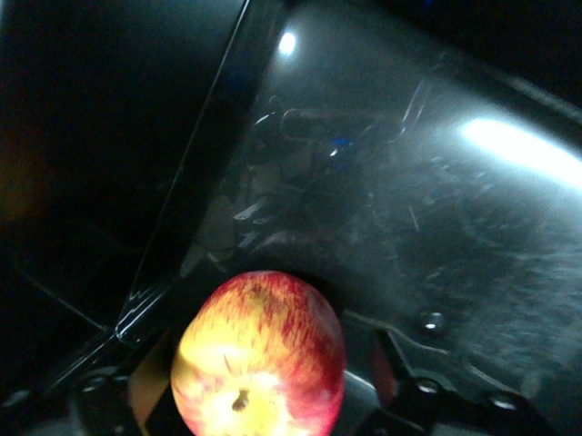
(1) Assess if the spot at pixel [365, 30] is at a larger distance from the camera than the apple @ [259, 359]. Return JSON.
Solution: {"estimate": true}
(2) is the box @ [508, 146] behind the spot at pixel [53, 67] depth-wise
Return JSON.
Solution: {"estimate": true}
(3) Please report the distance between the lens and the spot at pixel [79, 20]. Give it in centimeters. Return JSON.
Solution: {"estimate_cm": 8.8}
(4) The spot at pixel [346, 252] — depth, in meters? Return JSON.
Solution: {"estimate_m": 0.175}
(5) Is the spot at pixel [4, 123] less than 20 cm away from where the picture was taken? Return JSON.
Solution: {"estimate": true}
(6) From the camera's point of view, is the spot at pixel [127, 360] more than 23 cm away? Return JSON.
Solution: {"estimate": false}
